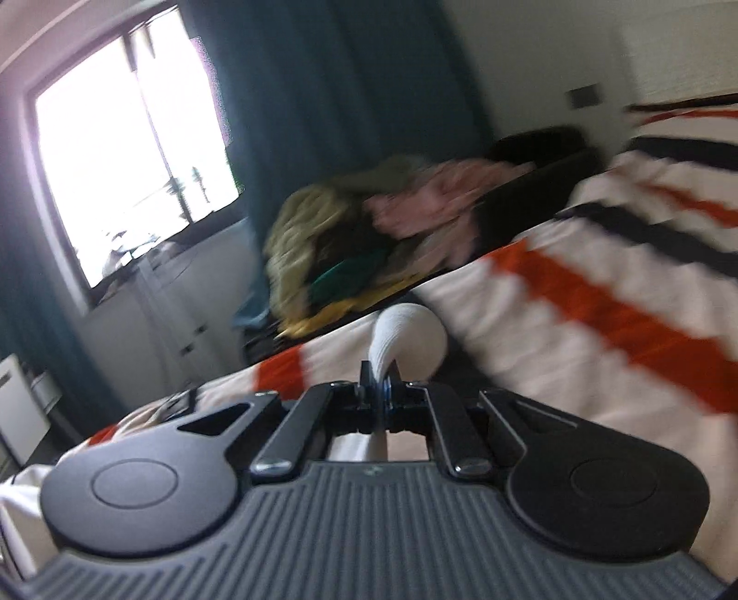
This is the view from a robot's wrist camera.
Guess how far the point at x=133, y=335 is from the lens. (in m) 1.45
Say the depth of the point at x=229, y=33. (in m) 1.19
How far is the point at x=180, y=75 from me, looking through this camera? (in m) 1.33
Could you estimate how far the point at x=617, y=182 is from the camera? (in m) 0.52
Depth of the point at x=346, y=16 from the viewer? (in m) 1.35
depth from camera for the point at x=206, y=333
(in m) 1.51
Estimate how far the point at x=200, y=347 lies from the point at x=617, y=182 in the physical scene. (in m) 1.73
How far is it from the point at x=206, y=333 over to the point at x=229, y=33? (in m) 1.47
